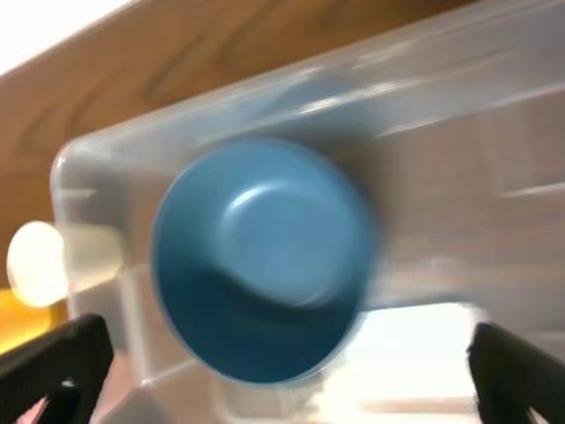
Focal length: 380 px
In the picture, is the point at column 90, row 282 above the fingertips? yes
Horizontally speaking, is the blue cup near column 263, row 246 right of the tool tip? no
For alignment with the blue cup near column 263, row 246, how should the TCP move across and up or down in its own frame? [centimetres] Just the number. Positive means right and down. [-2.0, 8.9]
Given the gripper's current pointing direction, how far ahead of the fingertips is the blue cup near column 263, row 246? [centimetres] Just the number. 20.6
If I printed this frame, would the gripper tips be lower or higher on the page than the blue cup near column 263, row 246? lower
